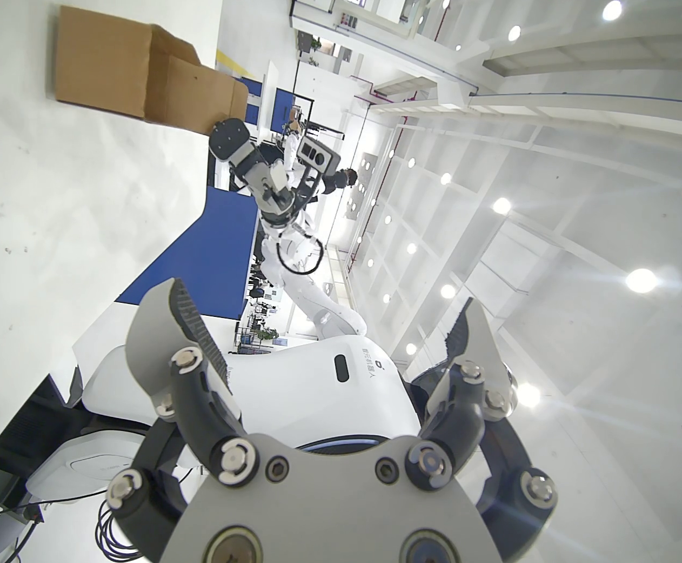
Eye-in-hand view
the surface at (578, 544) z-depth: 2.66 meters.
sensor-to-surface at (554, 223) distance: 4.06 meters.
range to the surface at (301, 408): 0.46 meters.
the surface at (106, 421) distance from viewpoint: 0.40 meters.
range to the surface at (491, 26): 4.68 meters.
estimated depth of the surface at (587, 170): 3.74 meters.
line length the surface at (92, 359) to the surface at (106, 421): 1.46 meters.
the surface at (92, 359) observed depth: 1.38 meters.
